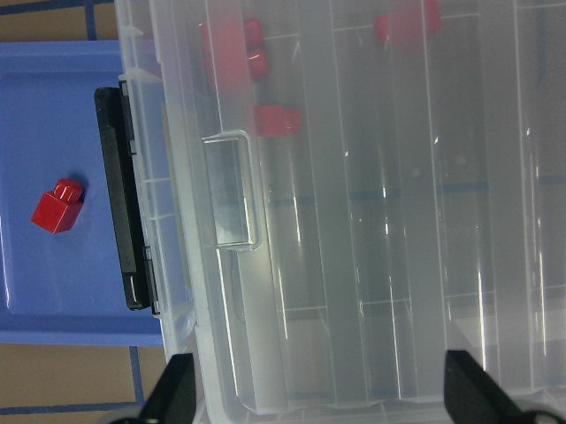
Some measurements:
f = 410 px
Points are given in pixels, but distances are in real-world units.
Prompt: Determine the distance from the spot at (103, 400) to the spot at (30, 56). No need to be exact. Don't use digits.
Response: forty-one centimetres

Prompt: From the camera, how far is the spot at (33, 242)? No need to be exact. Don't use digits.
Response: forty-eight centimetres

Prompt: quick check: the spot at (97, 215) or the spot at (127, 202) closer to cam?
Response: the spot at (127, 202)

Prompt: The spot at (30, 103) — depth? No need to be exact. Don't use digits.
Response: forty-six centimetres

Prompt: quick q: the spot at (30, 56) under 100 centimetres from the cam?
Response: yes

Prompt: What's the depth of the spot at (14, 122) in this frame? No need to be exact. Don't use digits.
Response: forty-seven centimetres

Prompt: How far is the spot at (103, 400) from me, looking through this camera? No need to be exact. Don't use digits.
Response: fifty centimetres

